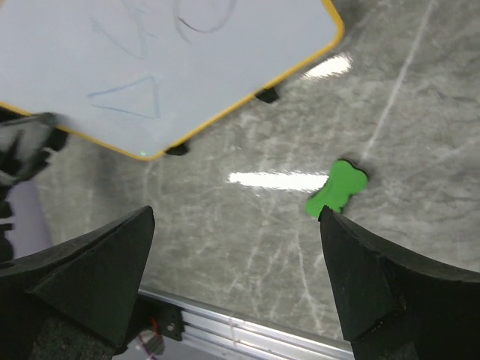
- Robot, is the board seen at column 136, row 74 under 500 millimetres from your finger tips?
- yes
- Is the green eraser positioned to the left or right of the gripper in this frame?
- right
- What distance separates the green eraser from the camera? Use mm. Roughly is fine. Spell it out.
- two hundred ninety-eight millimetres
